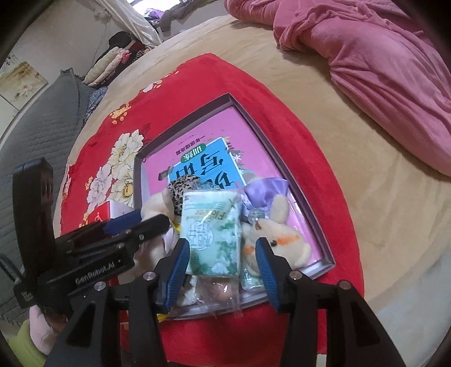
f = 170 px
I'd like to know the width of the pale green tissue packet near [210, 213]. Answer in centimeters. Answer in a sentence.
The estimated width of the pale green tissue packet near [210, 213] is 5.1 centimeters.

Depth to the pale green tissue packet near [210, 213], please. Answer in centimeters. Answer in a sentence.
The distance between the lens and the pale green tissue packet near [210, 213] is 14.5 centimeters.

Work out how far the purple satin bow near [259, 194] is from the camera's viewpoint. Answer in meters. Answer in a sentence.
The purple satin bow near [259, 194] is at a depth of 0.156 meters.

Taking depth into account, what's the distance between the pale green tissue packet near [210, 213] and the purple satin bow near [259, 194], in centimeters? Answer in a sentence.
A straight line from the pale green tissue packet near [210, 213] to the purple satin bow near [259, 194] would be 4.8 centimeters long.

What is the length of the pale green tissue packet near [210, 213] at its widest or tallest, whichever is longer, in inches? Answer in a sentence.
In the real world, the longest dimension of the pale green tissue packet near [210, 213] is about 2.8 inches.

